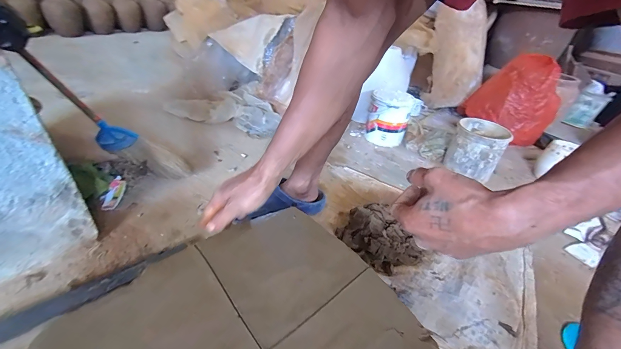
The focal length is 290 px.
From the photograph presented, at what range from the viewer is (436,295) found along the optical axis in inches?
25.45

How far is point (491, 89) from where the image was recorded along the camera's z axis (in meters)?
1.271

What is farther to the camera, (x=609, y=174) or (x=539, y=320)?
(x=539, y=320)

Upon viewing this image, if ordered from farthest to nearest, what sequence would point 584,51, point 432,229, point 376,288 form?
point 584,51, point 376,288, point 432,229

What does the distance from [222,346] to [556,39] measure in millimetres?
2159

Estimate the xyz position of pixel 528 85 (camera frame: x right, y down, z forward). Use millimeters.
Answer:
(888, -361, 1170)

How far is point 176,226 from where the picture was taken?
743mm

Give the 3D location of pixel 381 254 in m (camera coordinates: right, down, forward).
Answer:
(0.164, 0.185, 0.663)

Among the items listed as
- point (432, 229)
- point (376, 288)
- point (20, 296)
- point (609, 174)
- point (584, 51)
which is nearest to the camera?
point (609, 174)

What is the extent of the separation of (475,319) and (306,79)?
0.603 metres

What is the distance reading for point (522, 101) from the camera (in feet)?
3.900

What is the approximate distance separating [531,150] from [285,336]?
4.449 feet

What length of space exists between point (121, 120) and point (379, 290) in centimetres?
123.5

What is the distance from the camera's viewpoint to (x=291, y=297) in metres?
0.410

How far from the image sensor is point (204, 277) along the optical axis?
406 millimetres

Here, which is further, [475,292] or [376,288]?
[475,292]

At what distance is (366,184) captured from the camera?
96.3 centimetres

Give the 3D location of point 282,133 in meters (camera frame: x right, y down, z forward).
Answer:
(-0.040, -0.059, 0.411)

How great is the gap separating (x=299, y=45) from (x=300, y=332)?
1036 millimetres

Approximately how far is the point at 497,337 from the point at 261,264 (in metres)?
0.517

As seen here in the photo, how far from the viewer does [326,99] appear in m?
0.388

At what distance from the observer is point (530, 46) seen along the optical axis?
5.387 feet

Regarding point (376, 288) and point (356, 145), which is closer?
point (376, 288)
